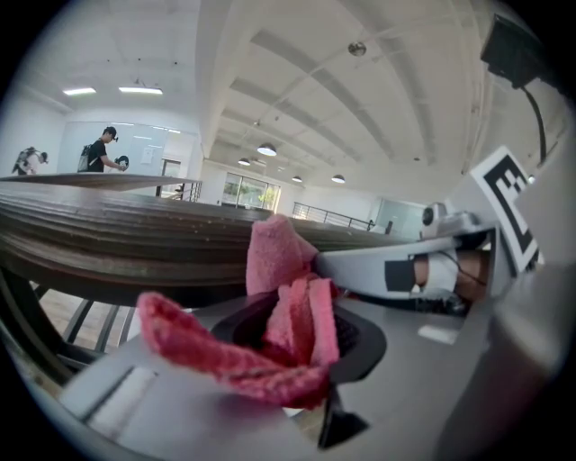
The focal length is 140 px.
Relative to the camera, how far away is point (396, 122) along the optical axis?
231.8 cm

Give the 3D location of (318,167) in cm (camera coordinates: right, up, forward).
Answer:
(151.5, 302.5, 692.0)

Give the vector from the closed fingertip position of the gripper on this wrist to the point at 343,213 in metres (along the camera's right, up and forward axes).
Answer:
(2.424, 0.508, 5.812)

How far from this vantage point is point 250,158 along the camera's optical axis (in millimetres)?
5808

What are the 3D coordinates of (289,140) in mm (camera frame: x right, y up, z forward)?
(-30, 3230, 4716)

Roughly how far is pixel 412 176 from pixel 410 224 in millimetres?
2173

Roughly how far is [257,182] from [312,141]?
11.774 feet

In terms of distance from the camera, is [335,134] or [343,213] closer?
[335,134]

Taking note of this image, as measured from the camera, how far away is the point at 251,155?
6.275 metres

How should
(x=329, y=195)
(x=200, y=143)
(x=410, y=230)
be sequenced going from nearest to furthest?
(x=200, y=143), (x=410, y=230), (x=329, y=195)

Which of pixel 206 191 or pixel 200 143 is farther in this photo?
pixel 206 191

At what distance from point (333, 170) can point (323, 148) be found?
144.5cm

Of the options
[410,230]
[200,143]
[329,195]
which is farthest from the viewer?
[329,195]

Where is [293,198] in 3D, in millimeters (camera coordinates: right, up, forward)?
(213, 1444, 7614)

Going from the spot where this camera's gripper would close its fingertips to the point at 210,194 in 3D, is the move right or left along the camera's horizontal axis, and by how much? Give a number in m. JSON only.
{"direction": "left", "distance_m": 4.005}

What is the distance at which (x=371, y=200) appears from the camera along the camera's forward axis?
4877mm

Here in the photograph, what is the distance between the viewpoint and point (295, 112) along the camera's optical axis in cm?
318.9

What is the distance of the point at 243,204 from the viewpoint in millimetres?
7087

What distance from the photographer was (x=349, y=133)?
12.111 ft

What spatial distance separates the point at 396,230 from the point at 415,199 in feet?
6.529

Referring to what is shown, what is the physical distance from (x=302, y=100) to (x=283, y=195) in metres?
4.994

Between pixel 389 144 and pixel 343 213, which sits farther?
pixel 343 213

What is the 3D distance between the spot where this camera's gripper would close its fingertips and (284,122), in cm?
497.7

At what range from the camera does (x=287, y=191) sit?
7398 mm

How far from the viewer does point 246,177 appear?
6.676 metres

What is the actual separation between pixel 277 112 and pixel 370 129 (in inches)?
106.03
